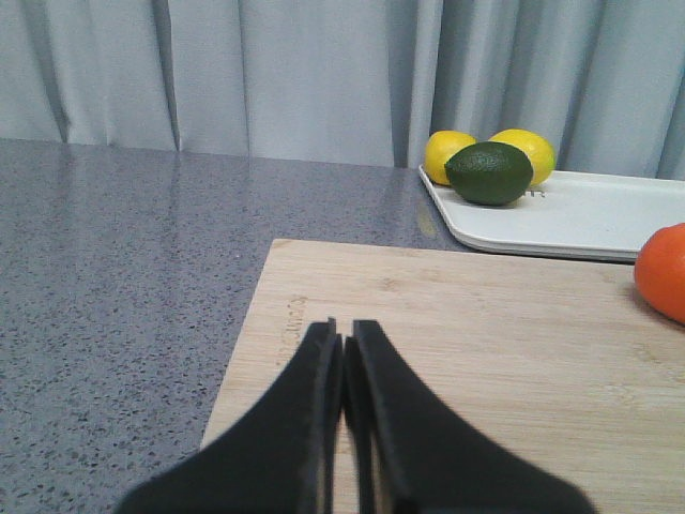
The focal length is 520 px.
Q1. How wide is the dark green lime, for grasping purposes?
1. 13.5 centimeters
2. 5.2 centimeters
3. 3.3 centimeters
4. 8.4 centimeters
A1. 4

